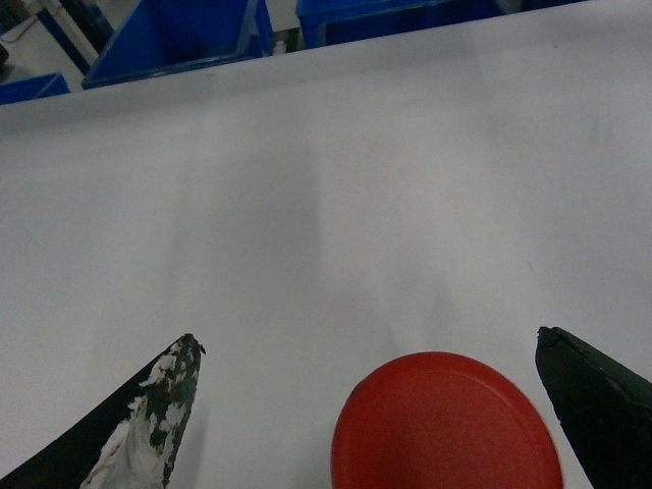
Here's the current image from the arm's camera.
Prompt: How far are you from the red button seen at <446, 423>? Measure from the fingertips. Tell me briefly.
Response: From the end effector fingertips to the red button seen at <446, 423> it is 1.4 inches.

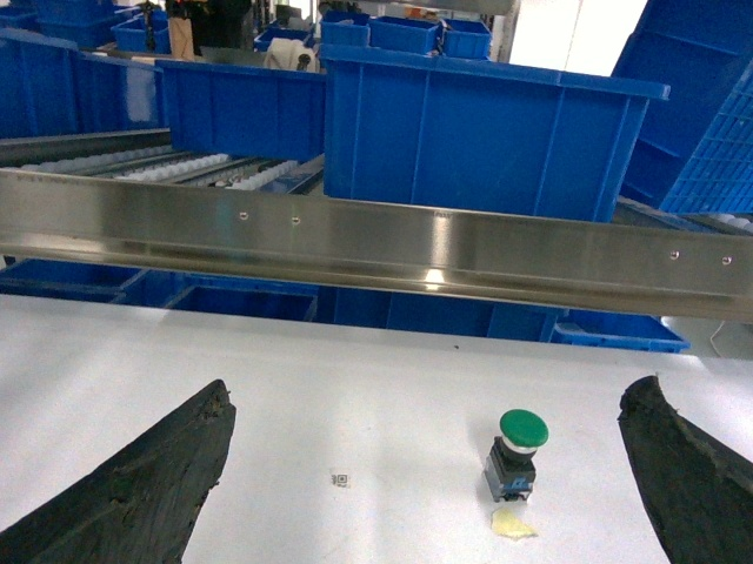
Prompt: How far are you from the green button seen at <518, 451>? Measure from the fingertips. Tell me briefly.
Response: From the end effector fingertips to the green button seen at <518, 451> it is 11.9 inches.

